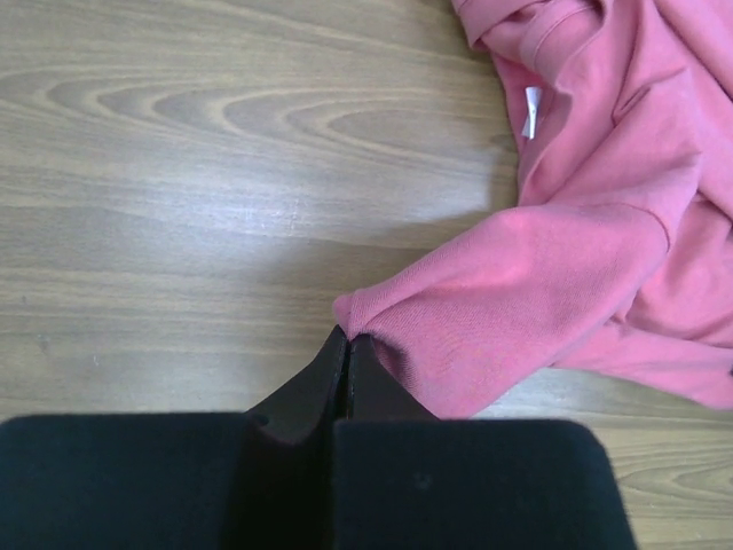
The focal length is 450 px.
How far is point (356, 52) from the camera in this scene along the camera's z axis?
0.818ft

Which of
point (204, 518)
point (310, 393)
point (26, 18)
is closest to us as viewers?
point (204, 518)

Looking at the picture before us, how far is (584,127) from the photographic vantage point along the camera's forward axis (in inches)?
9.82

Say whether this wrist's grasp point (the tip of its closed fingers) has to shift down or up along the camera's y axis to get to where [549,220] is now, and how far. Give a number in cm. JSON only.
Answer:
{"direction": "up", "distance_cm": 4.4}

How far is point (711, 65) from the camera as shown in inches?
10.61

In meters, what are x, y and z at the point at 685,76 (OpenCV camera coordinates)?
(0.180, -0.117, 0.253)

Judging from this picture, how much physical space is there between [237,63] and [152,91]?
47mm

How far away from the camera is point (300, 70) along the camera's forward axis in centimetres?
24.5

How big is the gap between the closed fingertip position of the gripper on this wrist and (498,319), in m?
0.06

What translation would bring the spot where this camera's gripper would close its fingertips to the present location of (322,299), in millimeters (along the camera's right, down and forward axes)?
(-21, -8, 108)

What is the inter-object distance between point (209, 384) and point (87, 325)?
71 millimetres

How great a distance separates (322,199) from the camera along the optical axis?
25.3 centimetres

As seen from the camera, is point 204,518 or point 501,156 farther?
point 501,156

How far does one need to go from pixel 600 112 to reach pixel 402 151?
0.11m

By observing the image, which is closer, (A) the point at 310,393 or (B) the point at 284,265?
(A) the point at 310,393

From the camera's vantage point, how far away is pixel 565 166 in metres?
0.25

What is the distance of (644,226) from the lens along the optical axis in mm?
200

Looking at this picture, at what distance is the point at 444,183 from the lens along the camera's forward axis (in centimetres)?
26.3

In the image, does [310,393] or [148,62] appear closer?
[310,393]

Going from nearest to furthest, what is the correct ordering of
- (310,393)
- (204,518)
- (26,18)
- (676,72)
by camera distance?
(204,518), (310,393), (26,18), (676,72)

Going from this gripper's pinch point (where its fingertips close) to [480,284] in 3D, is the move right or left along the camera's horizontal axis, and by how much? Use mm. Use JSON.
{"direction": "right", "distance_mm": 49}

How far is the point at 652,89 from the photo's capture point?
24.2 cm

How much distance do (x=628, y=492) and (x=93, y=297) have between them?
35.4 cm

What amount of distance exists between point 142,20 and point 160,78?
30 millimetres

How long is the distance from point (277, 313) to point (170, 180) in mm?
92

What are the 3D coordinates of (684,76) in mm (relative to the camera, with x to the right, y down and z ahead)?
(179, -116, 252)

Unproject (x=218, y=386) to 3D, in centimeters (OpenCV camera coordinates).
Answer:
(-8.5, 6.0, 25.1)
